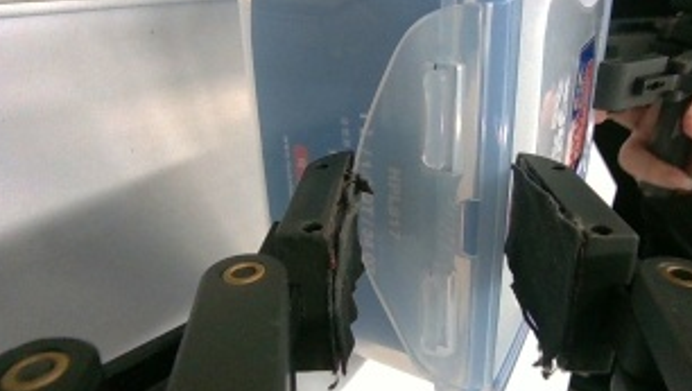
(1) Which one is closer up, the point at column 396, row 227 or the point at column 546, row 23?
Solution: The point at column 396, row 227
(2) Which one is closer up, the point at column 618, row 353 or the container at column 362, row 55?
Solution: The point at column 618, row 353
(3) Which one is closer up, the point at column 602, row 247 or the point at column 206, row 206?
Solution: The point at column 602, row 247
(4) From the camera, how far is the point at column 473, row 175 (cm)?
Solution: 9.9 cm
